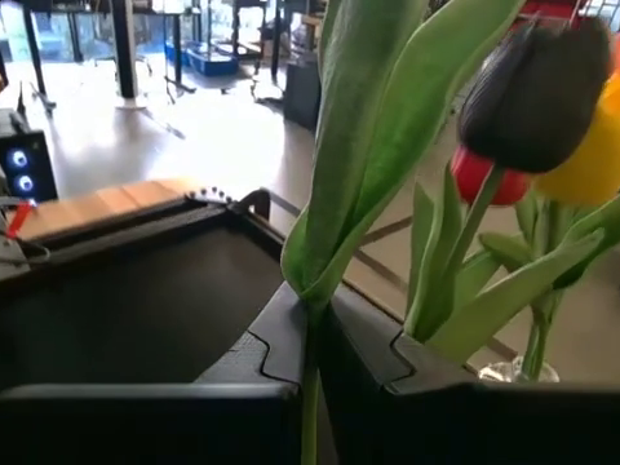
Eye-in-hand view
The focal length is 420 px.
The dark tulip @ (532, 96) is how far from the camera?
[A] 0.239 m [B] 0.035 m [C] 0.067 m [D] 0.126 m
D
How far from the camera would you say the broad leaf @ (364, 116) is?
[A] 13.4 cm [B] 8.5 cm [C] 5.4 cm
B
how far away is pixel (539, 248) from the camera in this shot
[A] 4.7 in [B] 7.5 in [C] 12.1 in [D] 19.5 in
B
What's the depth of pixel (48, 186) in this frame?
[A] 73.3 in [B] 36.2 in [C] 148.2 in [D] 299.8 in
A
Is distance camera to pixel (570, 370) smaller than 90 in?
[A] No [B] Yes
B
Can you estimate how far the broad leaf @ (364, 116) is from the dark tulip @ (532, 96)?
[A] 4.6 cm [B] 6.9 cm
B
